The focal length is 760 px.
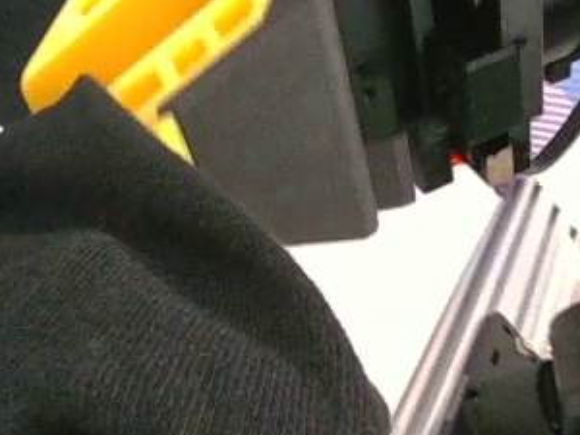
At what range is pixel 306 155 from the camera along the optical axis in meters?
0.150

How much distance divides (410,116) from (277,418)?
11.0 cm

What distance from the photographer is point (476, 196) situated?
642 mm

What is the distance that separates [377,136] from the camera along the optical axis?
160 mm

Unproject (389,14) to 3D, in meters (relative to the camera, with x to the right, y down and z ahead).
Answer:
(0.019, -0.039, 0.147)

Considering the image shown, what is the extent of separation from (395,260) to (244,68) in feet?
1.324

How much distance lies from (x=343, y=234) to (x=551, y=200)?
62.3 centimetres

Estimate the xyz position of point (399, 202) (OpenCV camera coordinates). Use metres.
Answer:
(0.025, -0.003, 0.172)

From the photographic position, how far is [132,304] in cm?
7.1

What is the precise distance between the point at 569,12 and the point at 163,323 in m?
0.140

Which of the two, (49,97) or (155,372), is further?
(49,97)

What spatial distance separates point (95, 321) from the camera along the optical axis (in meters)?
0.069

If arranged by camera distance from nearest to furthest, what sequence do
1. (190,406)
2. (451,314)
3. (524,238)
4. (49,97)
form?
1. (190,406)
2. (49,97)
3. (451,314)
4. (524,238)

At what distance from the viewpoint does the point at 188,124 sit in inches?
5.45

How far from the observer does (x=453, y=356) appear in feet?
1.689

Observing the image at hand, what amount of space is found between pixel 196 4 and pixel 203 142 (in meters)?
0.060

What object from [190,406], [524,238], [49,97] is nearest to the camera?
[190,406]

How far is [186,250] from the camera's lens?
0.081 metres

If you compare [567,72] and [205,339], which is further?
[567,72]

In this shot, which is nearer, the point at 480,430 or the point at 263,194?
the point at 263,194

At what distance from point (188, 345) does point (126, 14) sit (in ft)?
0.432

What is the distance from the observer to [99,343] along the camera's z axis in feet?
0.220

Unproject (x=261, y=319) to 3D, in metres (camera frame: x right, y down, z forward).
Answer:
(-0.003, 0.010, 0.074)
